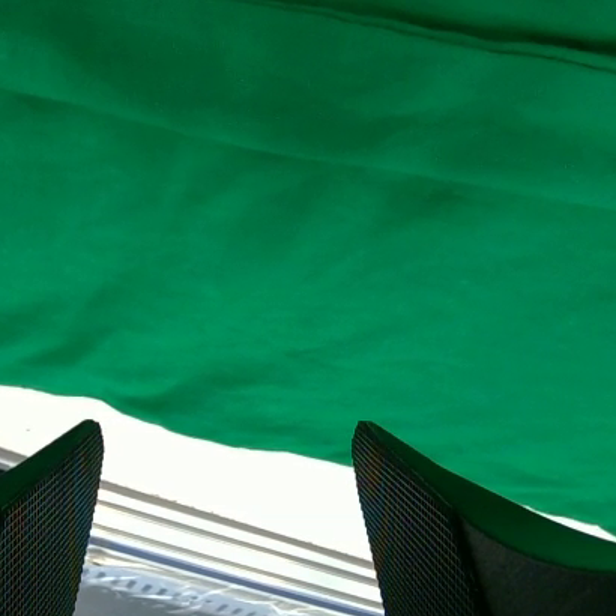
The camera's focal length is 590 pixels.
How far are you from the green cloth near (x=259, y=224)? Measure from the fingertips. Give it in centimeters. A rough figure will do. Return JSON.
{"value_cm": 7}
